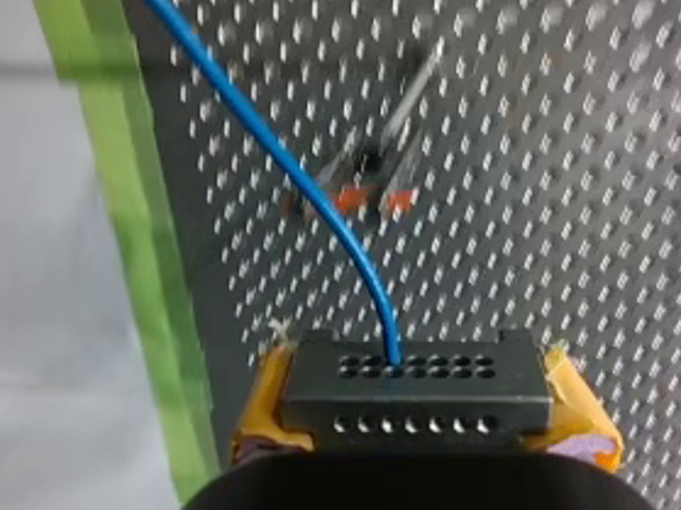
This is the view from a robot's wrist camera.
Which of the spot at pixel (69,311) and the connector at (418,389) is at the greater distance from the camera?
Looks like the spot at pixel (69,311).
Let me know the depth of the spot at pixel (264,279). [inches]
Roughly 17.7 inches from the viewpoint.
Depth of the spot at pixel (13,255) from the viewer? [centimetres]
Somewhere near 50.2 centimetres.
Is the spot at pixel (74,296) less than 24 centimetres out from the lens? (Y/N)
N
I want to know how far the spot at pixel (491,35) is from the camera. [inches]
The spot at pixel (491,35) sits about 13.5 inches away.
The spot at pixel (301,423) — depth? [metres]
Roughly 0.114 metres from the viewpoint.
